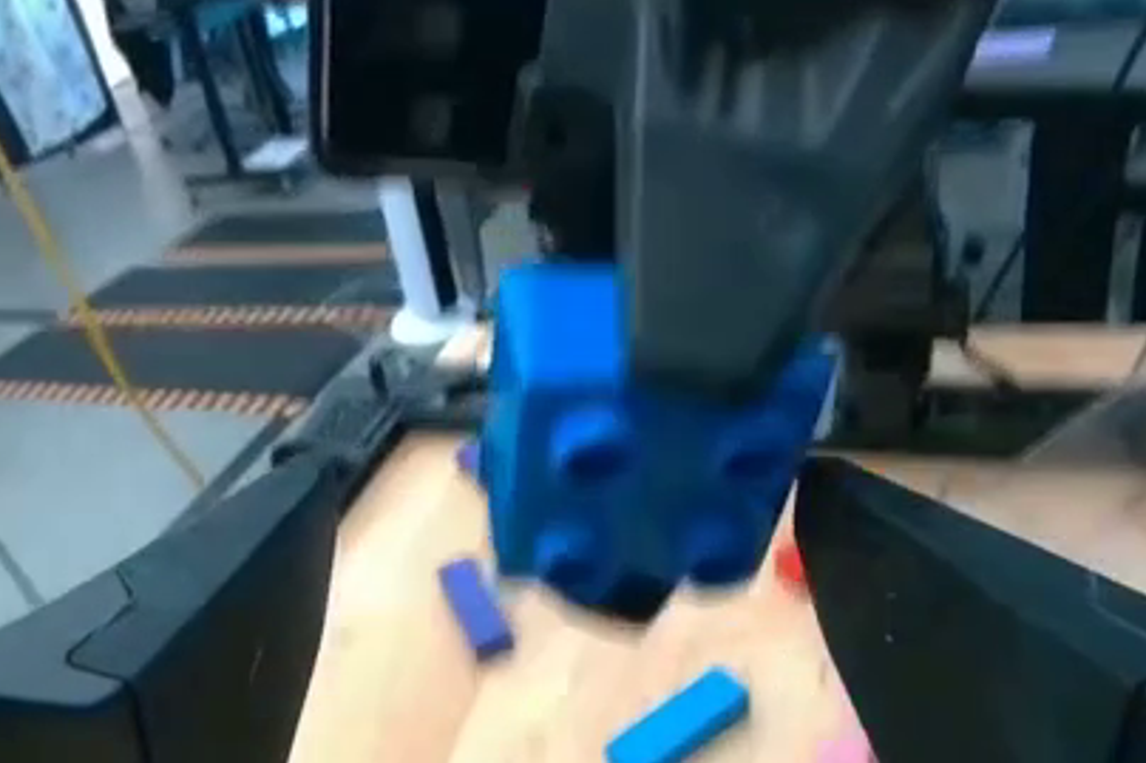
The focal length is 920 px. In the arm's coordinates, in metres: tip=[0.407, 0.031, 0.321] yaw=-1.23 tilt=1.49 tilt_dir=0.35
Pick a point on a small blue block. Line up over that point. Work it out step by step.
Small blue block: at (707, 707)
Going straight down, the gripper lands at: (568, 512)
Gap right in the picture ~ 0.046 m
Gap up in the picture ~ 0.246 m, ignoring height (the point only appears below the landing spot because of the viewpoint)
Picture right, in the arm's axes = (cos(yaw), sin(yaw)) = (cos(-1.23), sin(-1.23)) = (0.334, -0.942)
Picture up, in the arm's axes = (-sin(yaw), cos(yaw)) = (0.942, 0.334)
Move = gap right * picture right + gap up * picture up = 0.046 * (0.334, -0.942) + 0.246 * (0.942, 0.334) = (0.247, 0.039) m
Target = tip + move = (0.407, 0.031) + (0.247, 0.039) = (0.654, 0.070) m
Length of the move = sqrt(0.247**2 + 0.039**2) = 0.250 m
Lined up before the move (within 0.02 m)? 0.250 >= 0.02, so no
